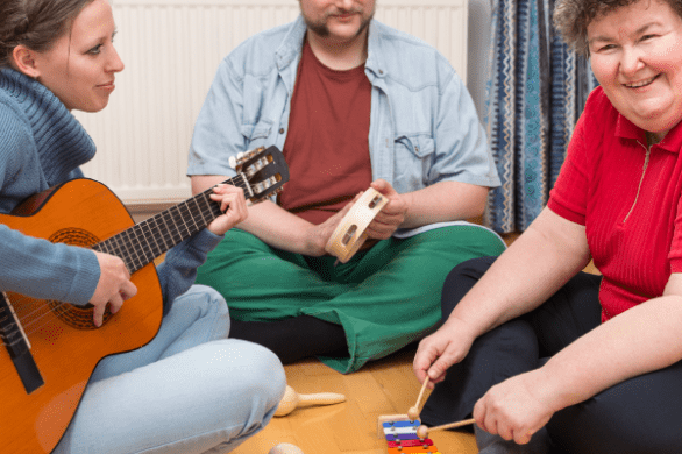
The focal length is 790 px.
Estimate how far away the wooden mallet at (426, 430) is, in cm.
123.0
